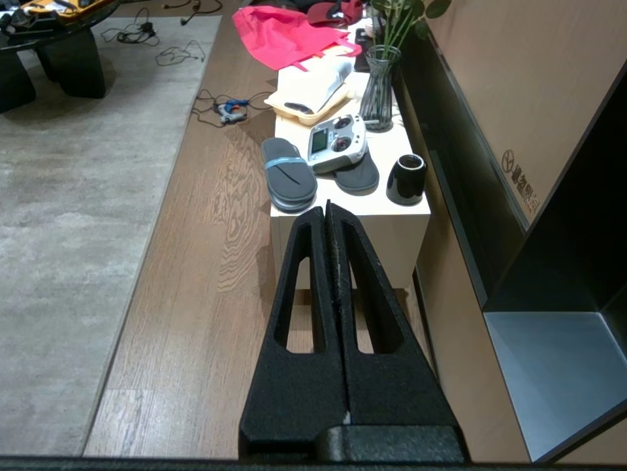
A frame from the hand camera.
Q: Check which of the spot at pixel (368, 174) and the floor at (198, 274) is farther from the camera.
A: The floor at (198, 274)
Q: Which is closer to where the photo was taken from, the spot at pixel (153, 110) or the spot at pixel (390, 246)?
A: The spot at pixel (390, 246)
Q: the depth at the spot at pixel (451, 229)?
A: 1.05 m
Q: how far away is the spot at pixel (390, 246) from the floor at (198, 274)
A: 0.64 m
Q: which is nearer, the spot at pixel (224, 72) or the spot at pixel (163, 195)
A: The spot at pixel (163, 195)
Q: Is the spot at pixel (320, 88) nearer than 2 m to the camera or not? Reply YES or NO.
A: YES
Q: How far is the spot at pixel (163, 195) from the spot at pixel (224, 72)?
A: 1.00 m
